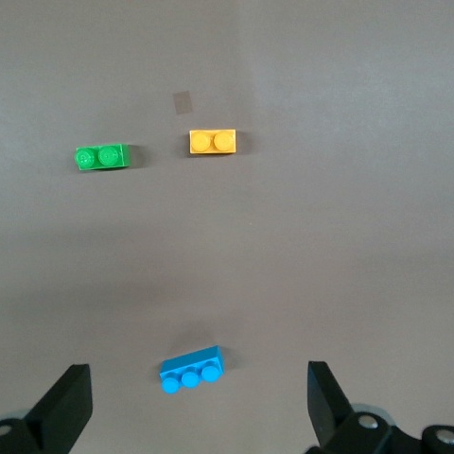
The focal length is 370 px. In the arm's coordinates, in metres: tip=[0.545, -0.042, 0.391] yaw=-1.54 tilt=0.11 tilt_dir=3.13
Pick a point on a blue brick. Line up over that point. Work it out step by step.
Blue brick: pixel (192, 370)
Spot straight below the gripper: (218, 219)
Gap right in the image: about -0.045 m
Gap up in the image: about -0.229 m
Image right, in the arm's axes = (cos(yaw), sin(yaw)) = (cos(-1.54), sin(-1.54)) = (0.031, -1.000)
Image up, in the arm's axes = (-sin(yaw), cos(yaw)) = (1.000, 0.031)
Move = gap right * image right + gap up * image up = -0.045 * (0.031, -1.000) + (-0.229) * (1.000, 0.031) = (-0.230, 0.038) m
Goal = tip + move = (0.545, -0.042) + (-0.230, 0.038) = (0.315, -0.004) m
Distance to move = sqrt((-0.230)^2 + 0.038^2) = 0.233 m
Lined up before the move (within 0.02 m)? 0.233 >= 0.02, so no
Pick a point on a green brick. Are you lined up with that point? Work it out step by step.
Green brick: pixel (101, 156)
Spot straight below the gripper: (218, 219)
Gap right in the image: about -0.154 m
Gap up in the image: about 0.097 m
Image right, in the arm's axes = (cos(yaw), sin(yaw)) = (cos(-1.54), sin(-1.54)) = (0.031, -1.000)
Image up, in the arm's axes = (-sin(yaw), cos(yaw)) = (1.000, 0.031)
Move = gap right * image right + gap up * image up = -0.154 * (0.031, -1.000) + 0.097 * (1.000, 0.031) = (0.092, 0.157) m
Goal = tip + move = (0.545, -0.042) + (0.092, 0.157) = (0.637, 0.115) m
Distance to move = sqrt(0.092^2 + 0.157^2) = 0.182 m
Lined up (within 0.02 m)? 0.182 >= 0.02, so no
